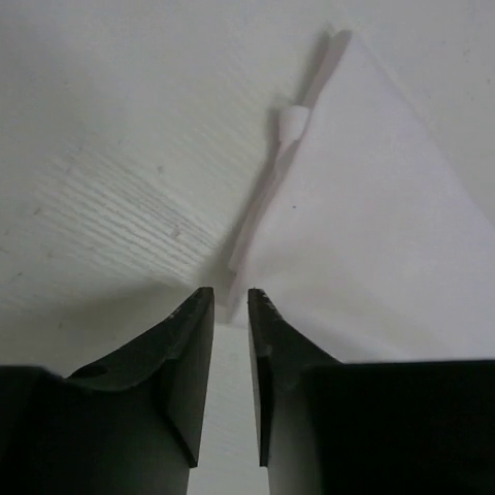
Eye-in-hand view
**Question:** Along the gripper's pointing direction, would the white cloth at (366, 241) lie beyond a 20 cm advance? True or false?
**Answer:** false

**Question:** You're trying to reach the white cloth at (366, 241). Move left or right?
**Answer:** right

